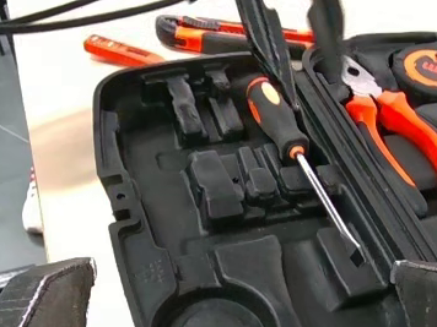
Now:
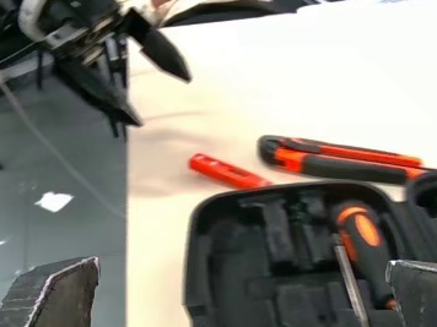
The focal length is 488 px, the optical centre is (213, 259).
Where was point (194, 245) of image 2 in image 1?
[101, 121]
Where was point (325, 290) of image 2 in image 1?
[237, 155]
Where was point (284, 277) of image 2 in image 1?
[195, 148]
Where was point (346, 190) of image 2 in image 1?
[248, 64]
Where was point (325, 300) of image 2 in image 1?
[238, 163]
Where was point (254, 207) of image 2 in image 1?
[158, 83]
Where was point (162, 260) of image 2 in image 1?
[68, 143]
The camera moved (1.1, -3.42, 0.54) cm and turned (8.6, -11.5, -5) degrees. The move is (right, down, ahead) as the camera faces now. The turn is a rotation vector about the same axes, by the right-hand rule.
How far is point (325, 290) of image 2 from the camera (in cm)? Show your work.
Same point in image 1: (237, 155)
Lens distortion: small
Corrected for the turn = (237, 155) rotated by (-8.6, 11.5, 5) degrees = (342, 235)
Parallax in y = 235 − 290 = -55 px
Pixels from centre = 235 − 259 = -24 px
Depth = (focal length × move down − pixels from centre × move ahead) ÷ parallax = (488 × (-3.42) − (-24) × 0.54) ÷ (-55) = (-1668.96 − (-12.96)) ÷ (-55) = -1656 ÷ (-55) = 30.1 cm
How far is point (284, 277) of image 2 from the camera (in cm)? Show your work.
Same point in image 1: (195, 148)
Lens distortion: small
Corrected for the turn = (195, 148) rotated by (-8.6, 11.5, 5) degrees = (300, 225)
Parallax in y = 225 − 277 = -52 px
Pixels from centre = 225 − 259 = -34 px
Depth = (focal length × move down − pixels from centre × move ahead) ÷ parallax = (488 × (-3.42) − (-34) × 0.54) ÷ (-52) = (-1668.96 − (-18.36)) ÷ (-52) = -1650.6 ÷ (-52) = 31.7 cm
